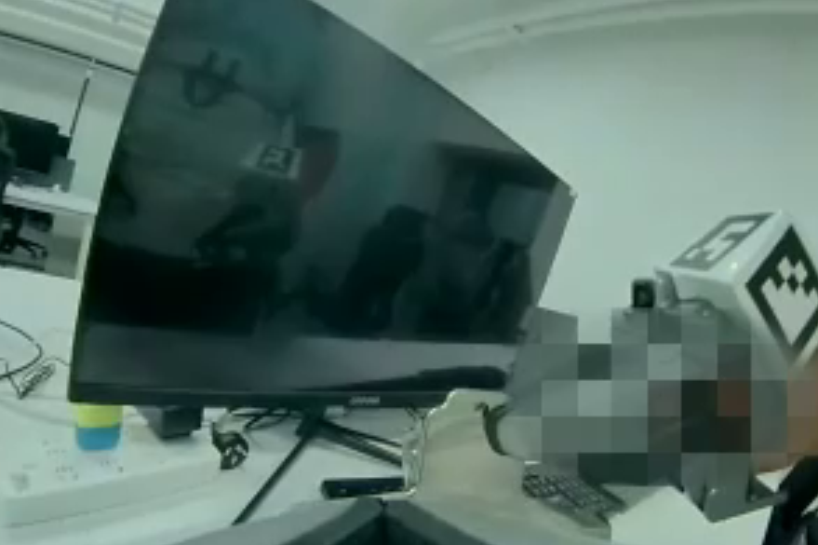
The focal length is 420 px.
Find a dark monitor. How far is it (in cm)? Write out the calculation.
Pixel: (314, 233)
Edges: (257, 404), (389, 51)
Span in pixels = √((389 − 257)² + (404 − 51)²) = 377 px
Real span ≈ 36.6 cm
Depth = focal length × real span ÷ span in pixels = 420 × 36.6 ÷ 377 = 40.8 cm
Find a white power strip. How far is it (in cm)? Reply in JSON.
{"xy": [40, 482], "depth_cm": 27.8}
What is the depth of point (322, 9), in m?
0.313
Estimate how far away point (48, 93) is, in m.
2.517
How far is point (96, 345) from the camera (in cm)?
29.3
